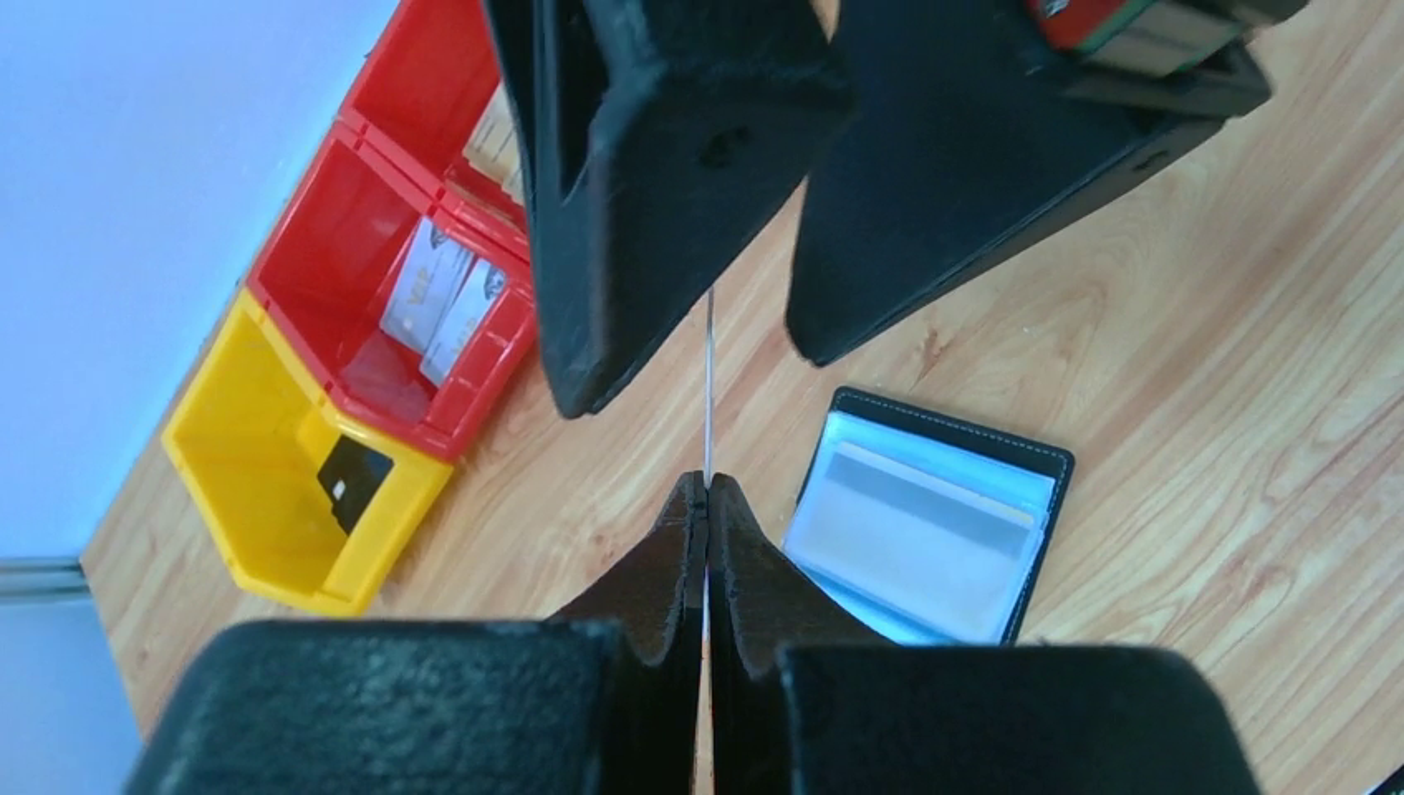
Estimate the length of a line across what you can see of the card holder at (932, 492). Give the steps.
Real size: about 10.1 cm
Edges: (802, 487), (1040, 564)
Apparent size = sqrt((1040 - 802)^2 + (564 - 487)^2) = 250 px
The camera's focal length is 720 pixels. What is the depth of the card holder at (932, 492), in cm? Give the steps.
Distance = focal length * real size / apparent size = 720 * 10.1 / 250 = 29.1 cm
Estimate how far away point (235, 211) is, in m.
0.593
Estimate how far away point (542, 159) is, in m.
0.100
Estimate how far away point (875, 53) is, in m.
0.124
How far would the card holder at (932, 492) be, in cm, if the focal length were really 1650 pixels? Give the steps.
Distance = focal length * real size / apparent size = 1650 * 10.1 / 250 = 66.7 cm
